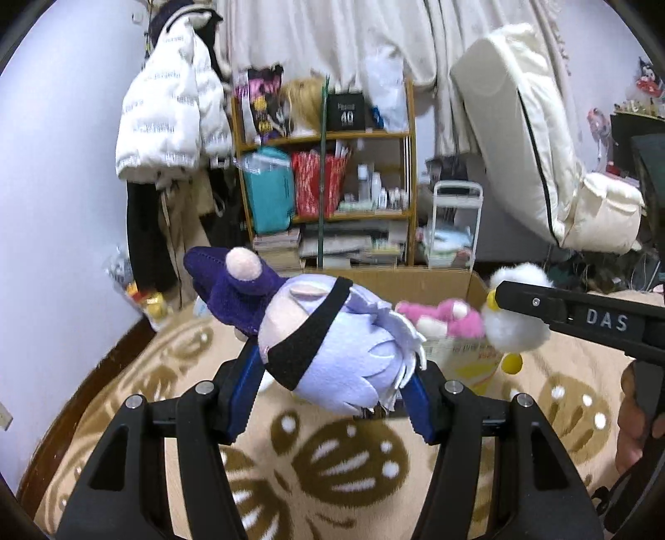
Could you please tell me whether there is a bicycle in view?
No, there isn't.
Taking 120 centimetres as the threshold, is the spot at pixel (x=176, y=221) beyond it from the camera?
Nope
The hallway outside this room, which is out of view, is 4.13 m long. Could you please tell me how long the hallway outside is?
The hallway outside is 4.13 m long.
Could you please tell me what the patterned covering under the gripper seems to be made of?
It seems to be made of a soft, fleecy fabric.
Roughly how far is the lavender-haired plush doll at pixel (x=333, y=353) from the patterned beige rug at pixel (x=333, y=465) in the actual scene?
The distance is about 21.3 centimetres.
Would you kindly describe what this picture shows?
A black gripper holds a plush doll above a beige patterned covering in a cluttered room, with shelves, hanging coats and a cardboard box holding a pink toy behind it.
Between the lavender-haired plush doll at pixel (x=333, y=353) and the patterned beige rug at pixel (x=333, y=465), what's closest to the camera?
Closer: the lavender-haired plush doll
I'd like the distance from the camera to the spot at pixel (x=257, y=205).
Roughly 94.2 centimetres from the viewpoint.
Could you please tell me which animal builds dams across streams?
The beaver.
